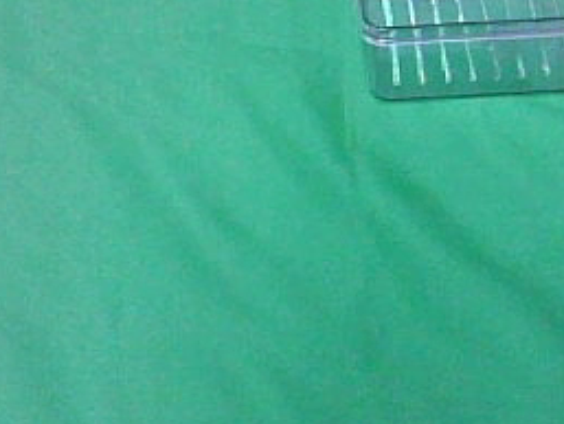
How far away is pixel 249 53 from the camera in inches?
18.64

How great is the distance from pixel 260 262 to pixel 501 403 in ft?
0.34

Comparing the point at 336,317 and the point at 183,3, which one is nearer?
the point at 336,317

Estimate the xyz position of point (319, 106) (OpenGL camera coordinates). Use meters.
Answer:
(0.016, 0.044, -0.456)

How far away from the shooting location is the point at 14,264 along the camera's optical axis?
420 mm

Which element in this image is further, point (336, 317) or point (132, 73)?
point (132, 73)

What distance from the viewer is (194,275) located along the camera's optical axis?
41.4cm

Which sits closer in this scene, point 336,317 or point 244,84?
point 336,317

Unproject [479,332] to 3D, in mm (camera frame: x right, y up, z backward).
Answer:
(72, -43, -396)

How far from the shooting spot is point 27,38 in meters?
0.48

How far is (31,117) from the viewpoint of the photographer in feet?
1.50

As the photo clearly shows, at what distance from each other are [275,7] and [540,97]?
0.417ft

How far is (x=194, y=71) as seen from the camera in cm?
46.9

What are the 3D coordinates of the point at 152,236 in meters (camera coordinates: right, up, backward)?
(-0.049, -0.009, -0.424)

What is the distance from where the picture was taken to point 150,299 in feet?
1.34

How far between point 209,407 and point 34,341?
6.9 cm

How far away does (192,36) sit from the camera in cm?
48.0

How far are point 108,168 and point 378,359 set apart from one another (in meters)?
0.14

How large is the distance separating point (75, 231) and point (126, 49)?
9.4 cm

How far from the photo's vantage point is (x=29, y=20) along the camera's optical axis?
19.24 inches

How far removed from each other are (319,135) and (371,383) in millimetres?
110
